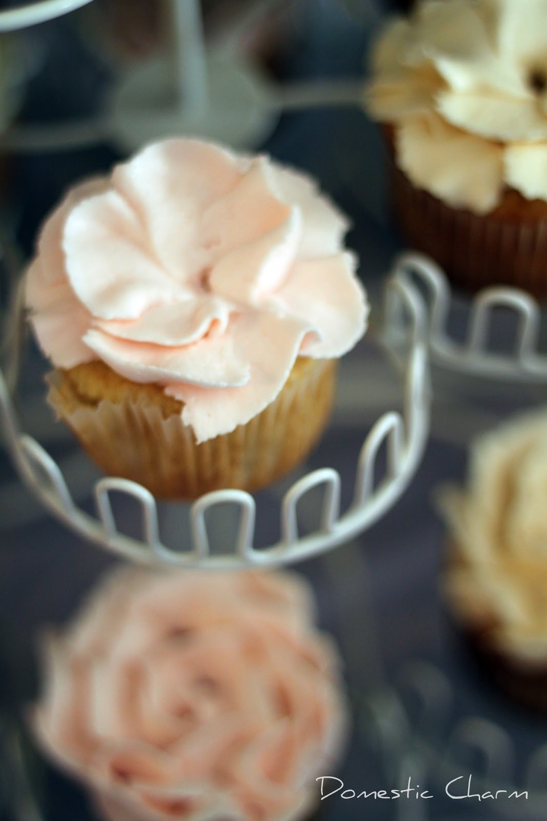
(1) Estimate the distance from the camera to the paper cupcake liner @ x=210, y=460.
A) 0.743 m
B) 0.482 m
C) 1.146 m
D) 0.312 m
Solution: D) 0.312 m
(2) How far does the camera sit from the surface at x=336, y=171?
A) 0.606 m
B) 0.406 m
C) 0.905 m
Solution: B) 0.406 m
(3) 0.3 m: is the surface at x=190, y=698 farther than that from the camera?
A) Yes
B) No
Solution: A) Yes
